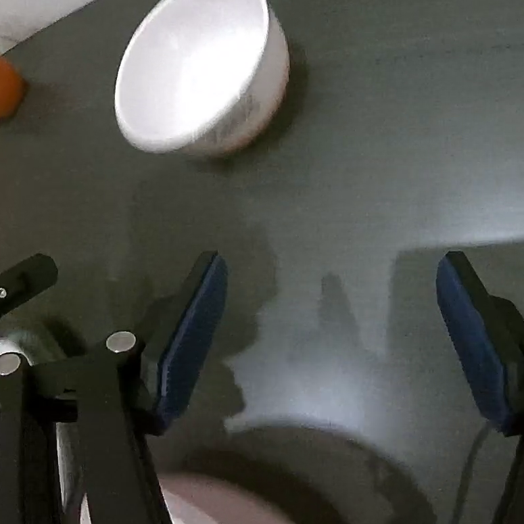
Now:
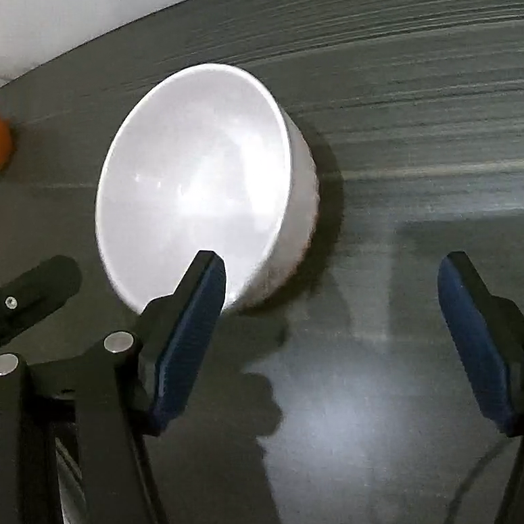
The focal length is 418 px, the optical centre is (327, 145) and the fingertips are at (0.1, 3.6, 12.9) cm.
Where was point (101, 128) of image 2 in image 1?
[104, 80]
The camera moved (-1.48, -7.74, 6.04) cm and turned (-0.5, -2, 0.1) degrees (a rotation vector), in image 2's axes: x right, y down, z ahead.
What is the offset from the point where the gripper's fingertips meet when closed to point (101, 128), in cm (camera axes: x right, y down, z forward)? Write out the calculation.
In image 1: (104, 80)
Lens distortion: too large to triangulate
Depth by eye ≈ 30.2 cm
Right of the camera ≈ -18.3 cm
Down from the camera ≈ -1.4 cm
Offset = (right, down, depth) − fingertips = (-18.3, -1.4, 30.2) − (0.1, 3.6, 12.9) = (-18.4, -5.0, 17.3) cm
Between the fingers? no
